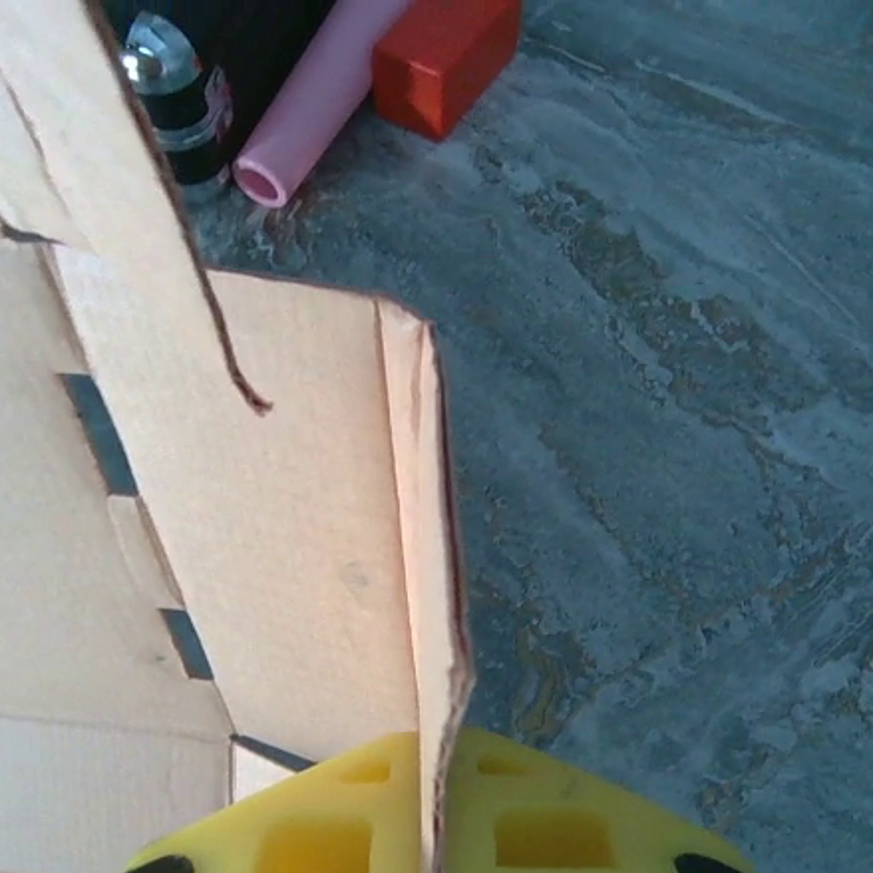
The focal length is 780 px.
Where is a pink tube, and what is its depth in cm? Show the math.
Pixel: (331, 80)
Endpoints: (291, 75), (350, 113)
Span in pixels = sqrt((350 - 291)^2 + (113 - 75)^2) = 70 px
Actual span: about 2.3 cm
Distance = focal length * actual span / span in pixels = 780 * 2.3 / 70 = 25.6 cm
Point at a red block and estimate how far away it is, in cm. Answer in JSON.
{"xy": [446, 50], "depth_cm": 26.9}
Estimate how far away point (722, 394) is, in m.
0.245
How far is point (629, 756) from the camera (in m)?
0.198
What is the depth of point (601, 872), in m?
0.061
